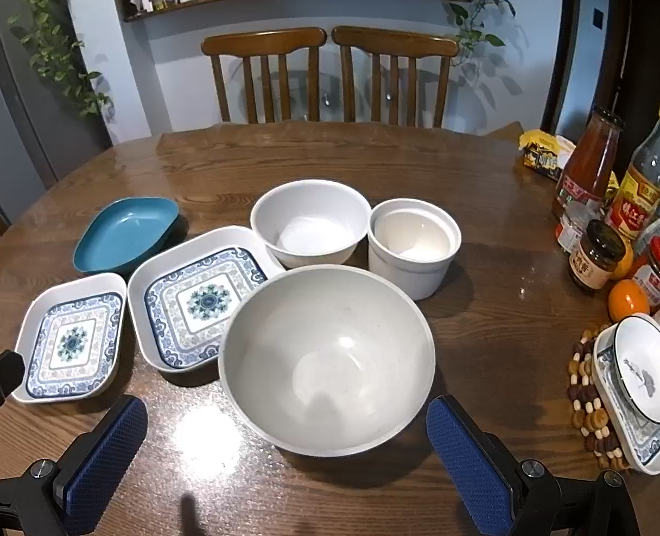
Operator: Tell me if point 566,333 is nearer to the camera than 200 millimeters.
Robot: no
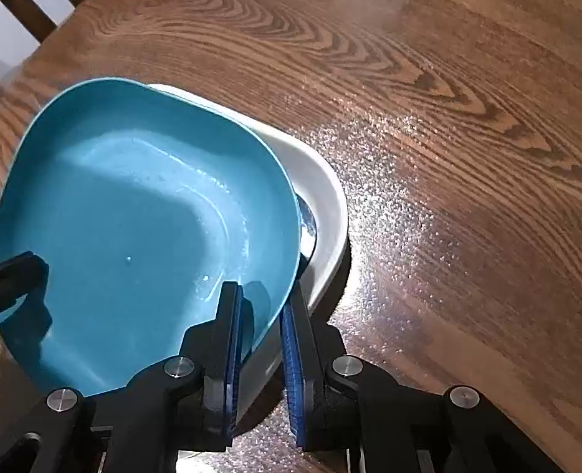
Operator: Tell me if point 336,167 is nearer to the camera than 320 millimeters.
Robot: yes
